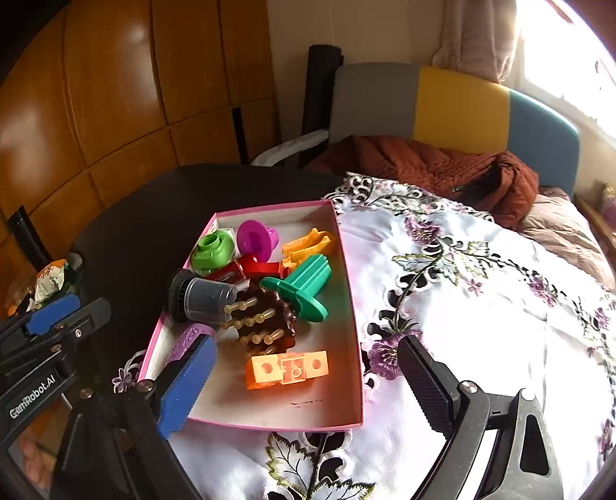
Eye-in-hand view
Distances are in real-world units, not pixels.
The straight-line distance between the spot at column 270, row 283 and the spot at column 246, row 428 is 13.0 centimetres.
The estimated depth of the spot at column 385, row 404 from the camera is 16.1 centimetres.
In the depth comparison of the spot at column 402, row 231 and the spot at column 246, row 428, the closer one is the spot at column 246, row 428.
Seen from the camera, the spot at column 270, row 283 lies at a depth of 21.9 centimetres.
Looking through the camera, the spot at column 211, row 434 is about 14.7 centimetres away.
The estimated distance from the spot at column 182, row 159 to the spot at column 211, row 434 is 106.5 centimetres.
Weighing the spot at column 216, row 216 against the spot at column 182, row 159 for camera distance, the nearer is the spot at column 216, row 216.
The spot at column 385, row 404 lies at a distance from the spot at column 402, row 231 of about 24.6 centimetres.
